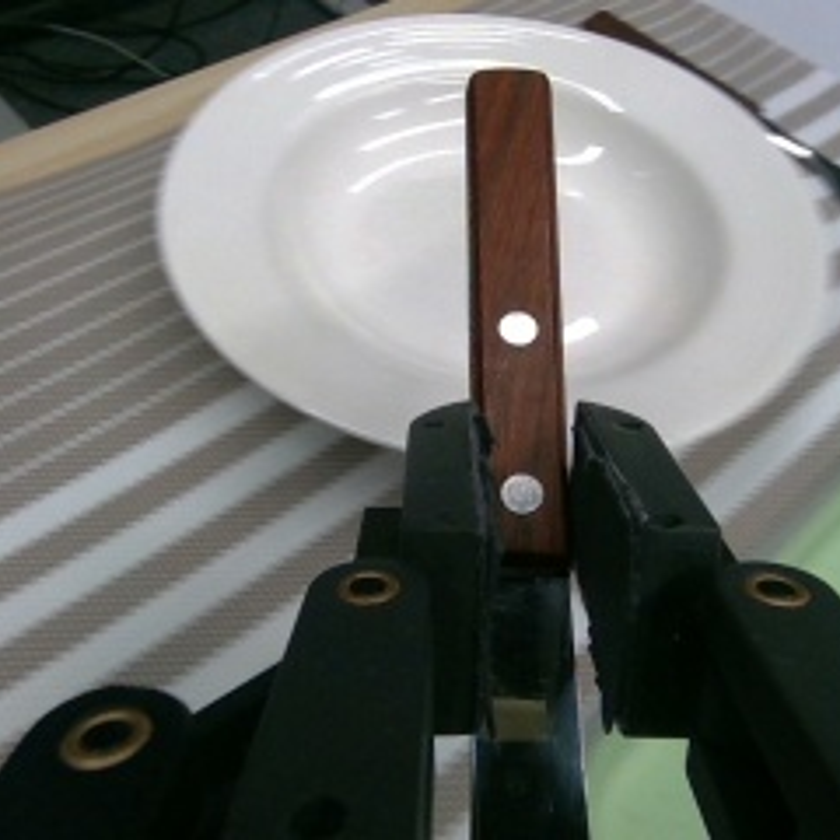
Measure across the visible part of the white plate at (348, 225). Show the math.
True span ≈ 21.0 cm
Edges: (159, 230), (827, 230)
Apparent span = 827 - 159 = 668 px
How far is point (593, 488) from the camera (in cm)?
8.7
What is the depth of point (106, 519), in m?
0.209
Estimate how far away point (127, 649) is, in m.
0.190
